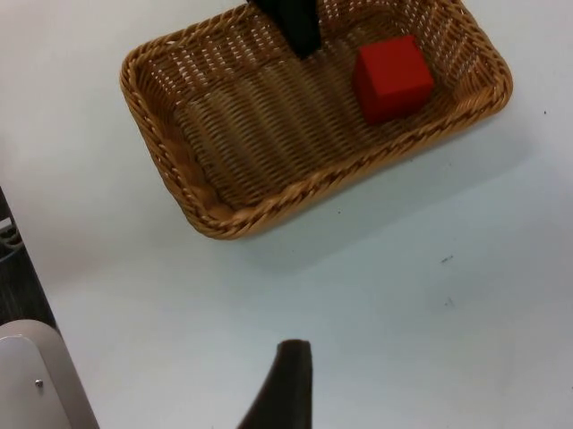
Q1. From where the camera sits, does the spot at pixel (x=27, y=69) lie nearer than the spot at pixel (x=159, y=154)?
A1. No.

Q2. From where the camera sits, does the spot at pixel (x=307, y=266) lie nearer than the spot at pixel (x=474, y=12)?
A2. Yes.

Q3. I'd like the distance from the camera to the spot at pixel (x=169, y=399). In cm, please.
A3. In camera coordinates, the spot at pixel (x=169, y=399) has a depth of 43.1 centimeters.

Q4. What is the distance between the camera and the spot at pixel (x=540, y=264), in cm?
A4. From the lens, the spot at pixel (x=540, y=264) is about 46.4 centimeters away.

Q5. Checking: how far is the spot at pixel (x=224, y=202) from my camera right now, in cm?
A5. From the lens, the spot at pixel (x=224, y=202) is about 47.6 centimeters away.

